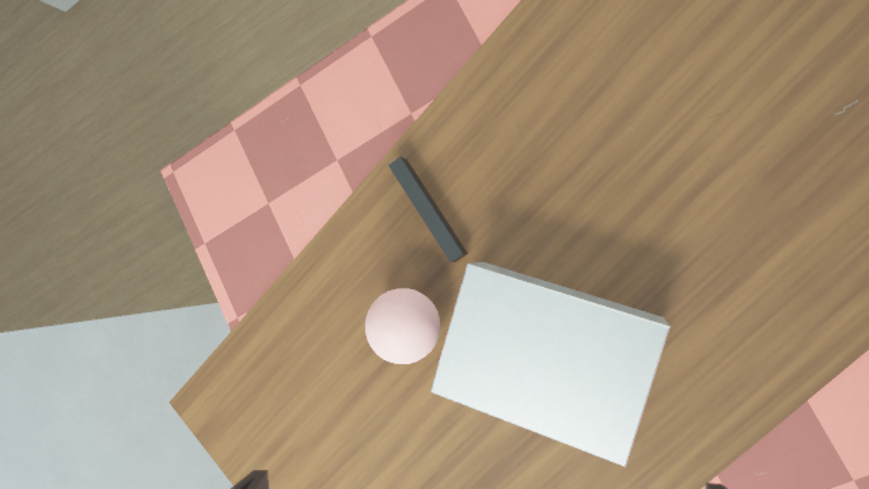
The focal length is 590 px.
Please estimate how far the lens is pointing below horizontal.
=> 73°
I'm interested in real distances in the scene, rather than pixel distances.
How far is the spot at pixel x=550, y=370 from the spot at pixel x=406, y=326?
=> 3.1 inches
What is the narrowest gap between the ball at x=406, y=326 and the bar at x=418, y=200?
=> 0.9 inches
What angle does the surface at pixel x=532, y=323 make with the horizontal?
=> 0°
